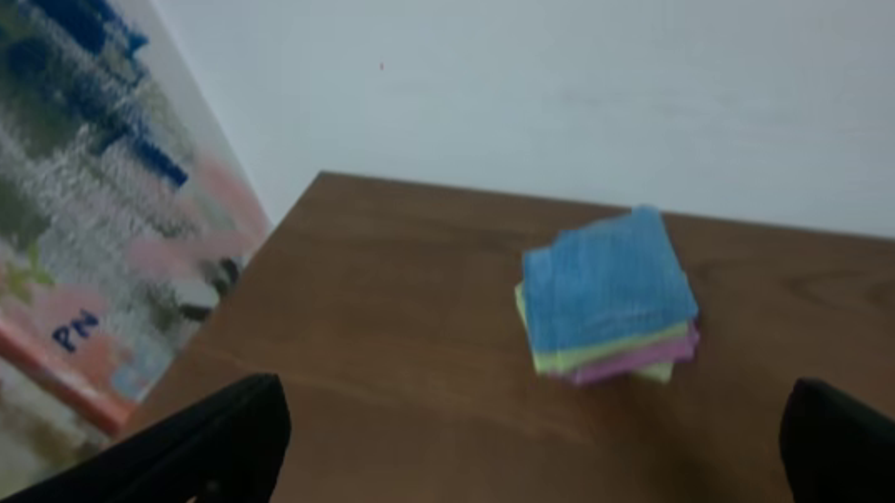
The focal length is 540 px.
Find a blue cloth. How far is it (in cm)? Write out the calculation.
Pixel: (609, 292)
Endpoints: (527, 308), (676, 260)
Size in the image = √((676 - 527)² + (308 - 260)²) = 157 px
Real size ≈ 15.7 cm
Depth = focal length × real size / size in the image = 540 × 15.7 / 157 = 54.0 cm
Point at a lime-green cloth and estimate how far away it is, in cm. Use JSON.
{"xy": [555, 362], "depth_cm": 54.3}
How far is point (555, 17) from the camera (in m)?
0.67
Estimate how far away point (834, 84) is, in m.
0.64
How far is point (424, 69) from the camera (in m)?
0.77
